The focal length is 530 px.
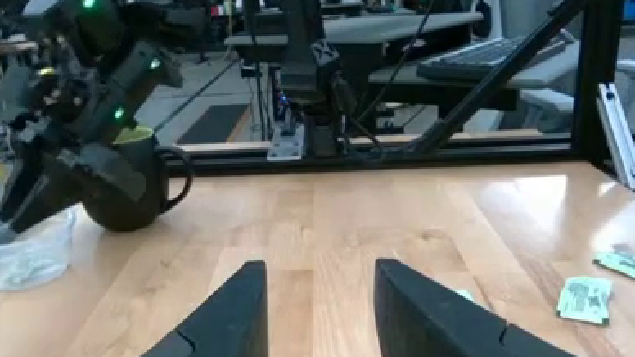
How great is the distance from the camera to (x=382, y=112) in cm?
104.0

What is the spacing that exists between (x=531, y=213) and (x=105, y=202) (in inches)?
18.27

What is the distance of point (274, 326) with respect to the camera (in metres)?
0.41

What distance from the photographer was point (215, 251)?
54.0 cm

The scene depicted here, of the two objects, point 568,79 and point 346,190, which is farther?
point 568,79

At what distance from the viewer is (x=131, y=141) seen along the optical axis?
0.55 meters

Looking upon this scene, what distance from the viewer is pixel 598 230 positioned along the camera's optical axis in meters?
0.55

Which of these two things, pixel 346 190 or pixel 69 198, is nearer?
pixel 69 198

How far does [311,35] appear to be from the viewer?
70.5cm

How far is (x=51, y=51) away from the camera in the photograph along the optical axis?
0.44m

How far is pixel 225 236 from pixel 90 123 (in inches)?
7.50

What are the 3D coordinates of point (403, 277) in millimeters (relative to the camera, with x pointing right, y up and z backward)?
(15, -18, -96)

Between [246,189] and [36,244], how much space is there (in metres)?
0.29

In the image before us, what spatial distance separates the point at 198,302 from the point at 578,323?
0.30 meters

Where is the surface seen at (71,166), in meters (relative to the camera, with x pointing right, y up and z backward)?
(-0.208, 0.010, -0.428)

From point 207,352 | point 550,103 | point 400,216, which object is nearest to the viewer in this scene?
point 207,352

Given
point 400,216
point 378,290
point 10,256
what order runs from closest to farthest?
1. point 378,290
2. point 10,256
3. point 400,216

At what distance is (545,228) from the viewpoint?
22.13 inches

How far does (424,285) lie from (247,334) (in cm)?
3.4

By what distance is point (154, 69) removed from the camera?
0.50m

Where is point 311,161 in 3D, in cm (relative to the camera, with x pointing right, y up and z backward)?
(-1.0, 2.4, -75.4)

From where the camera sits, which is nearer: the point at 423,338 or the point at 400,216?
the point at 423,338

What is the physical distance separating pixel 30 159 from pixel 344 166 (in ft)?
1.38
